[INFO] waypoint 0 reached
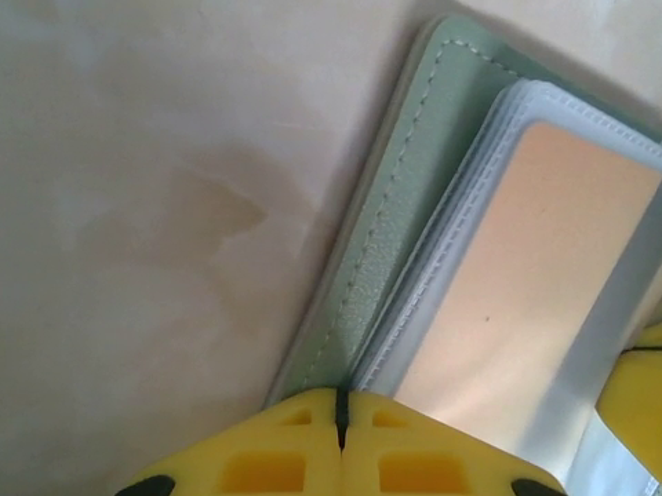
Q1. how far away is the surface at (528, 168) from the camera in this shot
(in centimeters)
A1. 8.2 cm

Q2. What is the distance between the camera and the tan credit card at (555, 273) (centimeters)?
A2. 9.6 cm

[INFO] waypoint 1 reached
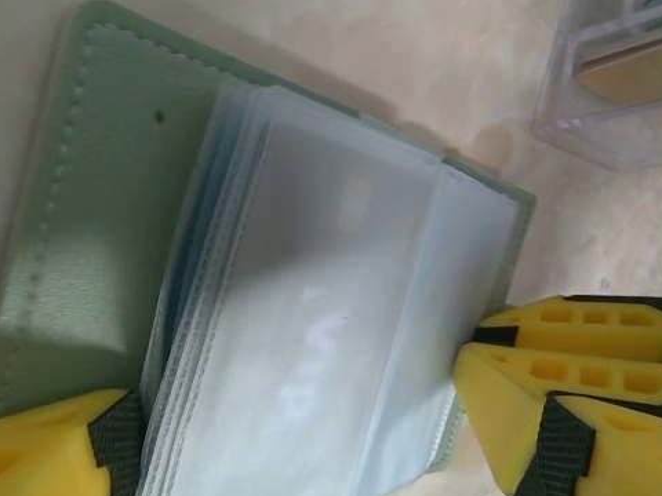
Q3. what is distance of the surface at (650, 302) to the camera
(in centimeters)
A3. 17.6 cm

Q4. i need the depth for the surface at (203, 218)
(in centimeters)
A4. 9.5 cm

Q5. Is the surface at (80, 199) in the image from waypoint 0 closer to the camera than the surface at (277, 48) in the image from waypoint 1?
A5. yes

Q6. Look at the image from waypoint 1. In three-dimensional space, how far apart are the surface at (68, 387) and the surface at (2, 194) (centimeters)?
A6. 3.4 cm

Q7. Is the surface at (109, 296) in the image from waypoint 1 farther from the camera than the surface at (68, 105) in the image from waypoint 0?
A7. yes

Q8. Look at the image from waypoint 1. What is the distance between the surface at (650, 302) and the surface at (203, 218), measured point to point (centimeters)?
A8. 15.2 cm

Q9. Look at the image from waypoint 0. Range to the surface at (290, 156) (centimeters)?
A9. 7.6 cm

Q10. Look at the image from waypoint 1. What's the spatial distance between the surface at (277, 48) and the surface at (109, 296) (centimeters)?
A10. 5.6 cm

